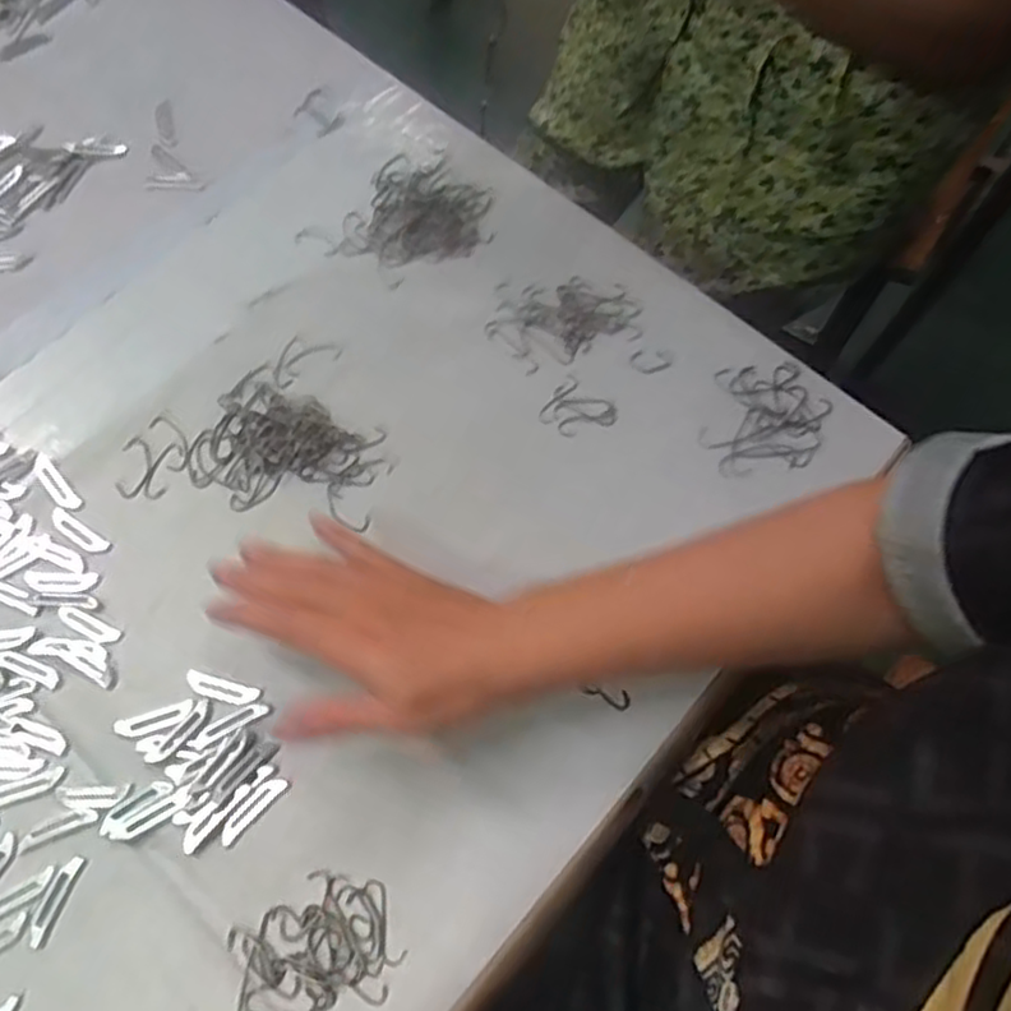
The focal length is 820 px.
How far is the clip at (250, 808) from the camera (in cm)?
42.3
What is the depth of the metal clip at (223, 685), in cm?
44.7
